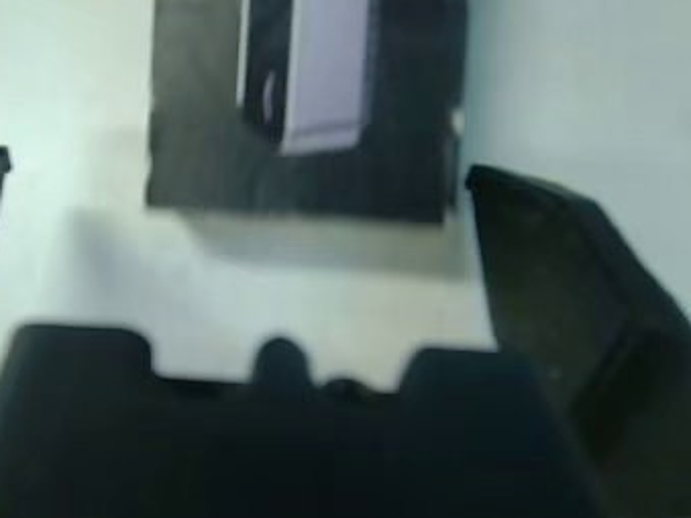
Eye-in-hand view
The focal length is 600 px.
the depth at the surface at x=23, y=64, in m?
It's roughly 0.141 metres from the lens.
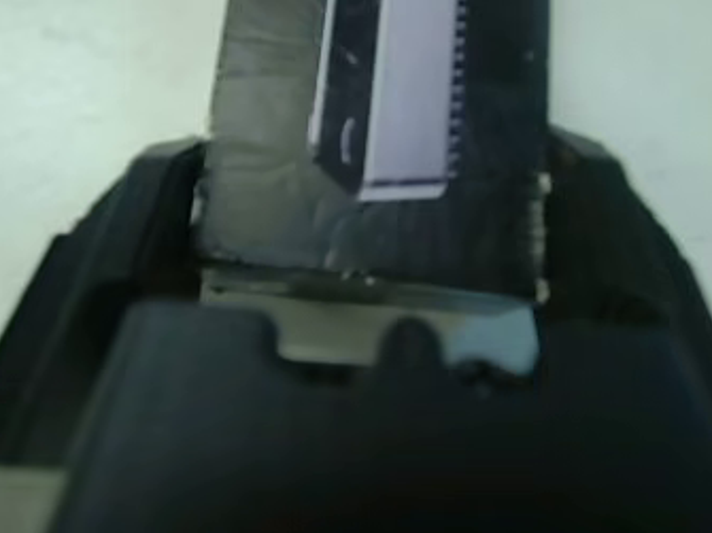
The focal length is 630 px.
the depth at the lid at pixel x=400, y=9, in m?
It's roughly 0.099 metres from the lens.
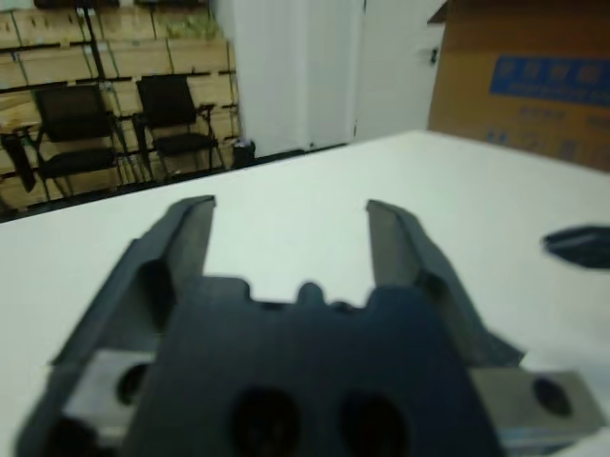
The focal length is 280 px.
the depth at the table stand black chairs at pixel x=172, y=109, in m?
It's roughly 2.395 metres from the lens.
